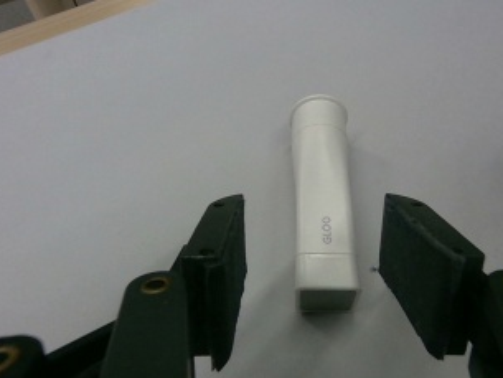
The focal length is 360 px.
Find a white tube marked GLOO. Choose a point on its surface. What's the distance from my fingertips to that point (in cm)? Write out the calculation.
Where the fingertips would meet: pixel (315, 222), depth: about 11.4 cm
White tube marked GLOO: pixel (324, 205), depth: about 12.6 cm
Ahead = object depth - fingertip depth = 12.6 - 11.4 = 1.2 cm
Right of the fingertips: about 0.4 cm
Down from the fingertips: about -0.5 cm
Total distance = sqrt(ahead^2 + right^2 + down^2) = sqrt(1.2^2 + 0.4^2 + (-0.5)^2) = 1.4 cm
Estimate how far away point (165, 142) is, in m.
0.182
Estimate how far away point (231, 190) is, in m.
0.160
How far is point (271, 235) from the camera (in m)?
0.144
